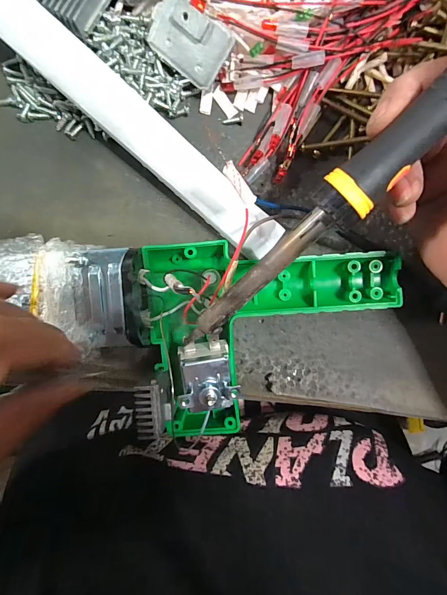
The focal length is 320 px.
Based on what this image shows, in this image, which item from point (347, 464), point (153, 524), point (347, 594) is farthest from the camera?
point (347, 464)

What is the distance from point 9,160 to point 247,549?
0.883 ft

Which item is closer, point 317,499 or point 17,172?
point 317,499

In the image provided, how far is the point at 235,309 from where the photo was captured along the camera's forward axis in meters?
0.17

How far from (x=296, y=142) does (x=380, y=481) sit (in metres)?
0.22

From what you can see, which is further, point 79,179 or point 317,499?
point 79,179

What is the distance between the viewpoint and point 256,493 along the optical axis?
187 millimetres

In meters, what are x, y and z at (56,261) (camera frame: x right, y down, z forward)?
(-0.095, -0.020, 0.182)

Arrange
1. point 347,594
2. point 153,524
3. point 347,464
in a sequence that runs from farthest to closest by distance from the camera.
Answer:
point 347,464, point 153,524, point 347,594

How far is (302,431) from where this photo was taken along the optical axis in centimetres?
22.3

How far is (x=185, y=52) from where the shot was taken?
0.18m

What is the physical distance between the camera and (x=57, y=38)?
171 mm

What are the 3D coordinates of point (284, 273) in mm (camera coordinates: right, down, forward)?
(38, -15, 193)

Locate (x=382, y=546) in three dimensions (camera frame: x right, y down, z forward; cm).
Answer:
(8.6, 13.5, 17.1)

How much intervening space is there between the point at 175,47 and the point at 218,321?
0.16m

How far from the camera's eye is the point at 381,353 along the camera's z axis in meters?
0.22

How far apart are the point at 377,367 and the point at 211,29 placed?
236mm

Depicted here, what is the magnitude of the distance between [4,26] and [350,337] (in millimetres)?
269

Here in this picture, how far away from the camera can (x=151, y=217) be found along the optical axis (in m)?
0.21

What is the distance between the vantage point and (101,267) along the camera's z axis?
0.597 feet

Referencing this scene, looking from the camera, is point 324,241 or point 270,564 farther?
point 324,241

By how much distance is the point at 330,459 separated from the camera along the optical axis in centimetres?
20.4

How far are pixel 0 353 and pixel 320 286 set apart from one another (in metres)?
0.17
